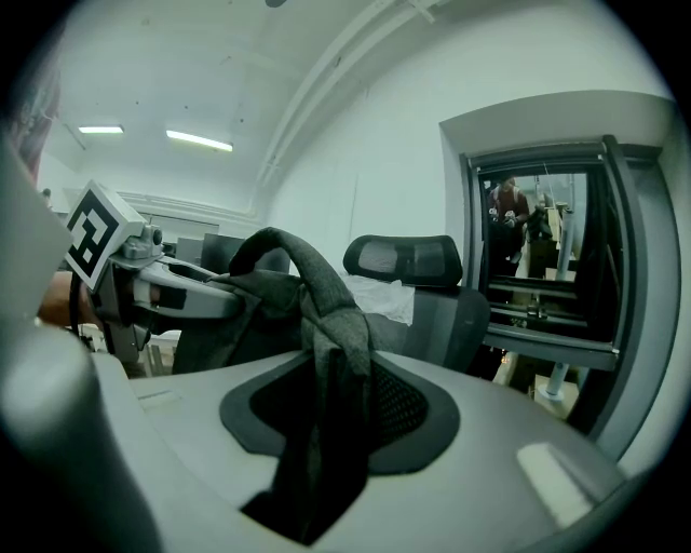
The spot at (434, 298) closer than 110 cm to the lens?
Yes.
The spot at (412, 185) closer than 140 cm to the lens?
Yes.
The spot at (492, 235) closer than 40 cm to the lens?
No.
